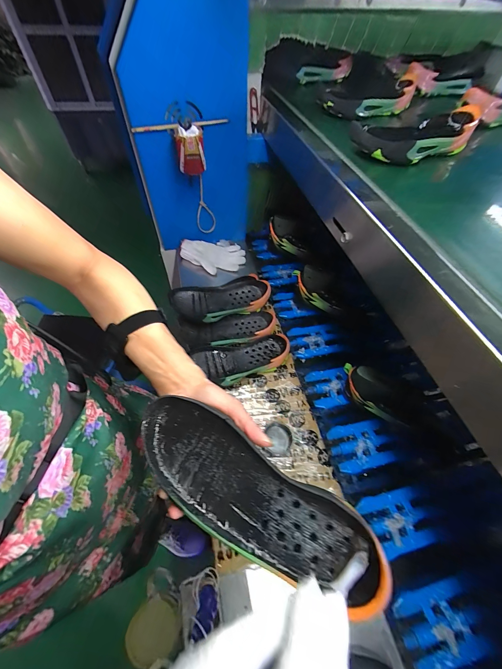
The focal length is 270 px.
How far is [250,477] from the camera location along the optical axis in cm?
27.1

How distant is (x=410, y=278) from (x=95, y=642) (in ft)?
4.276

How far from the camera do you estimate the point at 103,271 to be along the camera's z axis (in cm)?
35.6

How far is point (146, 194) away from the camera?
0.807m

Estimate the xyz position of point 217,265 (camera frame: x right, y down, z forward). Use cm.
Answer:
(-10.7, -21.9, 86.1)

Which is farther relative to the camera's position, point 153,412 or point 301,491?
point 153,412

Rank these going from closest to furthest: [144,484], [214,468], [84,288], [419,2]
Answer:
[214,468] → [84,288] → [144,484] → [419,2]

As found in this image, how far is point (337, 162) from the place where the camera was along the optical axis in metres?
0.473

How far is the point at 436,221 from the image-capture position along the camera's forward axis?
0.538 m

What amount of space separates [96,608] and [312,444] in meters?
0.963

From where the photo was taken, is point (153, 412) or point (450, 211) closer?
point (153, 412)

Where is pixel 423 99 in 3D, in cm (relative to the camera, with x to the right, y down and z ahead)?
(45.2, -61.8, 71.7)

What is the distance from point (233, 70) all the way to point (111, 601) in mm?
1592

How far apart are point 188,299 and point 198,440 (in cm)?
46.6

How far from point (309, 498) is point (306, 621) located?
3.52 inches

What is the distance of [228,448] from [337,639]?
156mm

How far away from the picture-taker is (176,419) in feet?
0.978

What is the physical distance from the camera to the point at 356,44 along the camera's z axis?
2.122 feet

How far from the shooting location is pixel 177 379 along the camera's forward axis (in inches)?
12.99

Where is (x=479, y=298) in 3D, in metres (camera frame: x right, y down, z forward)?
(0.233, -0.037, 0.279)

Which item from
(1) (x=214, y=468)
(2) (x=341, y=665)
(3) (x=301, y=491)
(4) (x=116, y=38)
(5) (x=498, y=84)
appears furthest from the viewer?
(5) (x=498, y=84)

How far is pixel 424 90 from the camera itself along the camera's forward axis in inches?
27.74

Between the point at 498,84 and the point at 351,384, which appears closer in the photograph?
the point at 351,384
